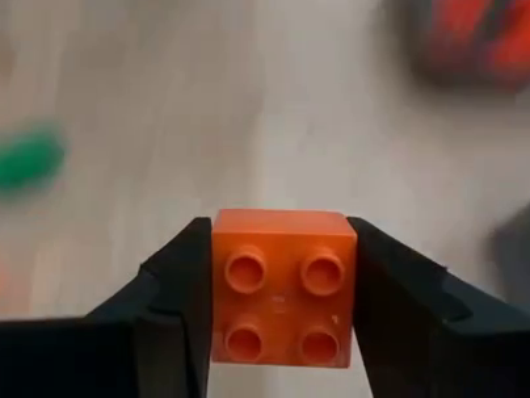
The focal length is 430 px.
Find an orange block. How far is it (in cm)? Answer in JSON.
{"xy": [285, 251], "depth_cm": 9.0}
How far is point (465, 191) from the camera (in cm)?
28.0
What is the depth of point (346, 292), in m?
0.091
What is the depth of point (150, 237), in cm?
26.6
